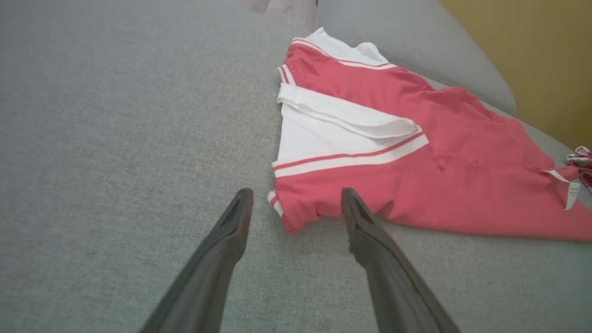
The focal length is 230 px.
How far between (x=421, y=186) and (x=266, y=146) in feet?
0.448

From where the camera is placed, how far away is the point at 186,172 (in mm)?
155

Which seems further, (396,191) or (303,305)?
(396,191)

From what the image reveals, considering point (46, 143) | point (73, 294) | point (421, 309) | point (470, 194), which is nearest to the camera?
point (421, 309)

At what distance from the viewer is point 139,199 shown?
0.455 feet

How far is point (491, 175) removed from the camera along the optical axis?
9.48 inches

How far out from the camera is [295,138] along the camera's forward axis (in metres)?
0.185

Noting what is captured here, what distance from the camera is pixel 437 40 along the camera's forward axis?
58.0 centimetres

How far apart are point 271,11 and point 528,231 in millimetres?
1407

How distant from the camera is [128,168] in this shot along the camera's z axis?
14.6cm

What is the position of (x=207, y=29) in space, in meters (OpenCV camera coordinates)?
(-0.101, -0.168, 0.253)

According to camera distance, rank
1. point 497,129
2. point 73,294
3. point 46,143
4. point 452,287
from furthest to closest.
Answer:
point 497,129, point 452,287, point 46,143, point 73,294

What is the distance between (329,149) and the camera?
0.600ft

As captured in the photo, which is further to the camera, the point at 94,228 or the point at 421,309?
the point at 94,228

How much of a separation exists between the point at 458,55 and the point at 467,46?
121 millimetres

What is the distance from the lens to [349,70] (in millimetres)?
274

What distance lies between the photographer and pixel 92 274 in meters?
0.116

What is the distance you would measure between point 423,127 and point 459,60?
0.483 meters

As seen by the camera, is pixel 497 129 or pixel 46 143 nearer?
pixel 46 143

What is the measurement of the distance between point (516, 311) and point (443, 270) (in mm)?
81

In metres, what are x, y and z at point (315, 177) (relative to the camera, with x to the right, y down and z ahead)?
(0.014, 0.001, 0.161)

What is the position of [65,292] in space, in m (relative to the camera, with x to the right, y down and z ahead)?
(-0.119, 0.060, 0.109)

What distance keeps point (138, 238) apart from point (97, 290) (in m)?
0.031
